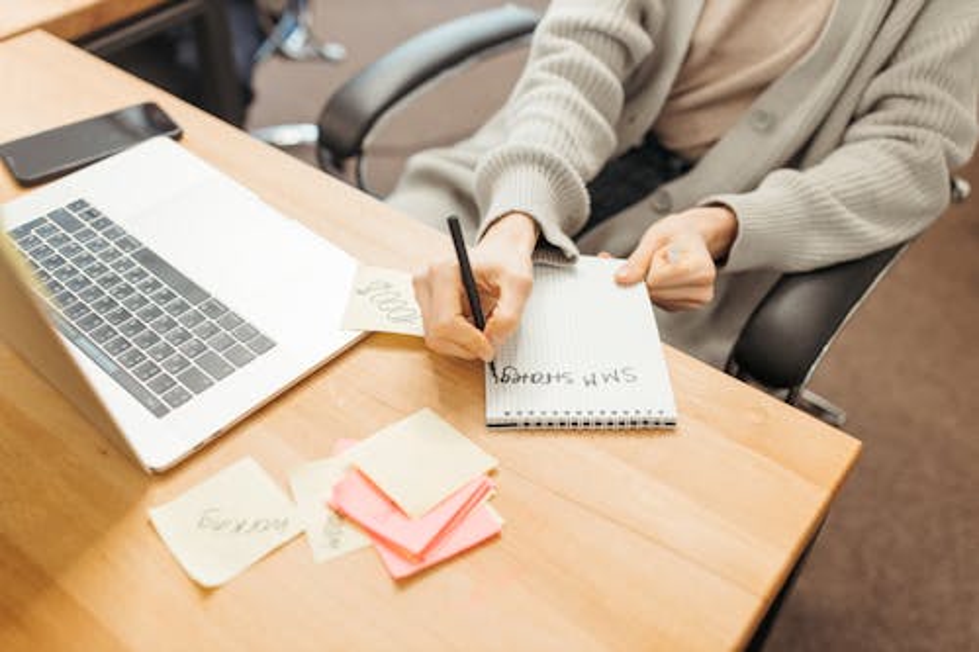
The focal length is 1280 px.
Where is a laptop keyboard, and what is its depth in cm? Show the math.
Pixel: (136, 308)
Opposite edges: (26, 224), (224, 378)
Apparent span = sqrt((224 - 26)^2 + (378 - 224)^2) = 251 px
Actual span ≈ 18.7 cm
Depth = focal length * actual span / apparent span = 1280 * 18.7 / 251 = 95.4 cm
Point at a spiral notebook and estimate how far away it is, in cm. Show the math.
Pixel: (582, 357)
Opposite edges: (486, 412), (652, 314)
Apparent span = sqrt((652 - 486)^2 + (412 - 314)^2) = 193 px
Actual span ≈ 14.3 cm
Depth = focal length * actual span / apparent span = 1280 * 14.3 / 193 = 94.8 cm
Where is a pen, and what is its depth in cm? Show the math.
Pixel: (468, 277)
Opposite edges: (451, 216), (494, 374)
Apparent span = sqrt((494 - 451)^2 + (374 - 216)^2) = 164 px
Actual span ≈ 12.2 cm
Depth = focal length * actual span / apparent span = 1280 * 12.2 / 164 = 95.2 cm
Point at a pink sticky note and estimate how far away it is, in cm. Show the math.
Pixel: (396, 519)
Opposite edges: (329, 504), (465, 515)
Apparent span = sqrt((465 - 329)^2 + (515 - 504)^2) = 136 px
Actual span ≈ 9.0 cm
Depth = focal length * actual span / apparent span = 1280 * 9.0 / 136 = 84.7 cm
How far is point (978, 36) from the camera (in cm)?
111.8
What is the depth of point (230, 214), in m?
1.044
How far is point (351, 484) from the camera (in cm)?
86.1
